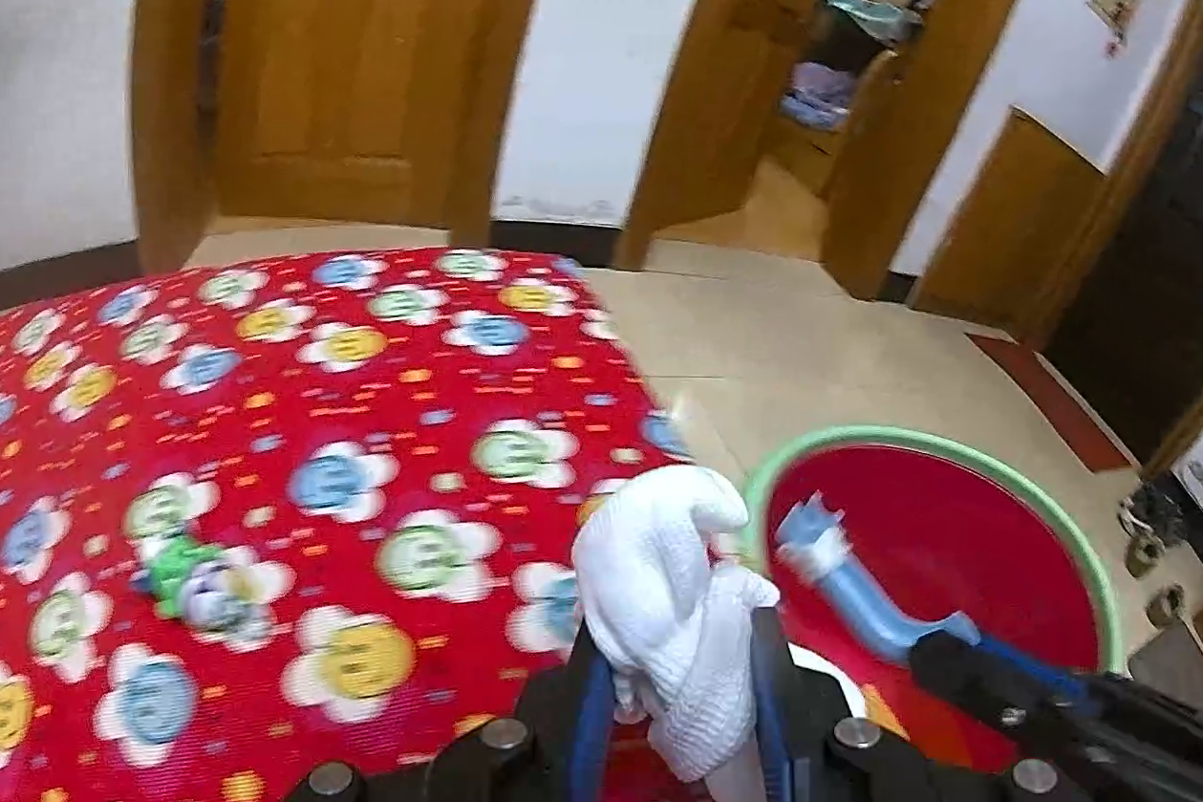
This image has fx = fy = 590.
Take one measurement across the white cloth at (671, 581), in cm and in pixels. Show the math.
Actual size: about 5.6 cm
Edge pixels: (632, 479), (738, 752)
Size in the image = sqrt((738 - 632)^2 + (752 - 479)^2) = 293 px
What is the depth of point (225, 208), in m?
1.21
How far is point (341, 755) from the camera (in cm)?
12.5
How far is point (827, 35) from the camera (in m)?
3.12
